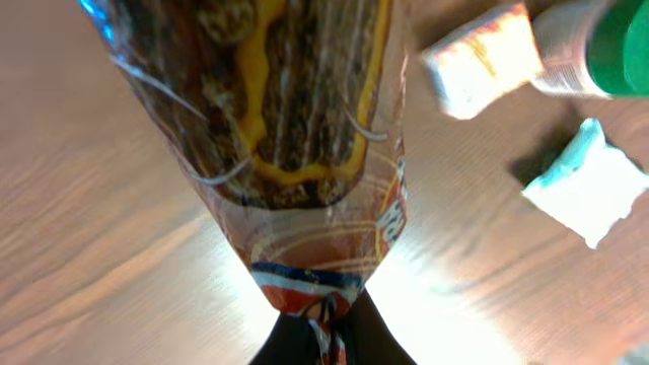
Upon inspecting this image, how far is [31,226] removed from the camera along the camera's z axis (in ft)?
0.797

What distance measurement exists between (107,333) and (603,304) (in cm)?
50.8

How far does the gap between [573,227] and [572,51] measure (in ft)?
0.595

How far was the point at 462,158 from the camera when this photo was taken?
0.282 meters

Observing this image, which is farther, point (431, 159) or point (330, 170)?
point (431, 159)

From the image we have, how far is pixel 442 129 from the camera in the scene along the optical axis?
271mm

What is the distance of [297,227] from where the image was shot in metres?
0.067

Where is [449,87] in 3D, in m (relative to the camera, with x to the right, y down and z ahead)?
(0.094, -0.068, 0.239)

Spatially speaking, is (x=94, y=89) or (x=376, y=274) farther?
(x=376, y=274)

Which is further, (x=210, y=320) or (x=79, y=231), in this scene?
(x=210, y=320)

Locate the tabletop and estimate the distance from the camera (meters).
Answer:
(91, 252), 0.256 meters

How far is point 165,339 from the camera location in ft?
0.950

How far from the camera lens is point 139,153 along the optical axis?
0.785ft

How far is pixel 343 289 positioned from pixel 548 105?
0.296 metres

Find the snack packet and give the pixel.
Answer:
[294,132]

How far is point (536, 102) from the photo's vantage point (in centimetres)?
27.7

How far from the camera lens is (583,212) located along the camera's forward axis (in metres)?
0.304

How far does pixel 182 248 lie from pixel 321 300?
230 millimetres

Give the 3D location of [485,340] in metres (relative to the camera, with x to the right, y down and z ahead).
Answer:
(0.177, 0.172, 0.354)

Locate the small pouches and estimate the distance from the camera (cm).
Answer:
[586, 183], 28.3 cm
